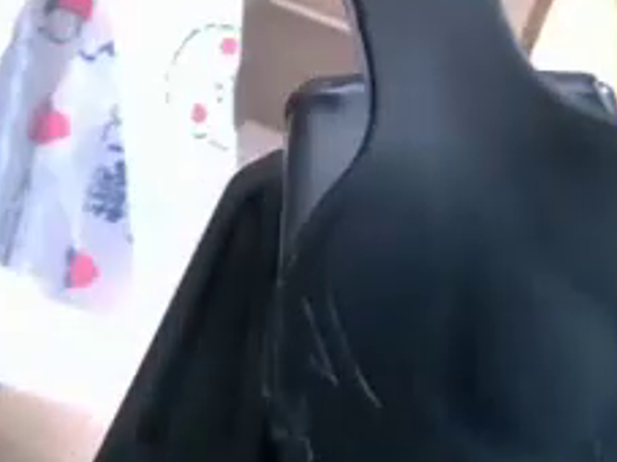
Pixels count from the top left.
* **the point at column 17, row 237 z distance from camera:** 44.3 cm
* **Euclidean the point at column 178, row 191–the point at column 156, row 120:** 4.0 cm
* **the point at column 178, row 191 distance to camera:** 43.0 cm
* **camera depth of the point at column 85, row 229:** 43.5 cm
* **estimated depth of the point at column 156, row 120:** 40.6 cm
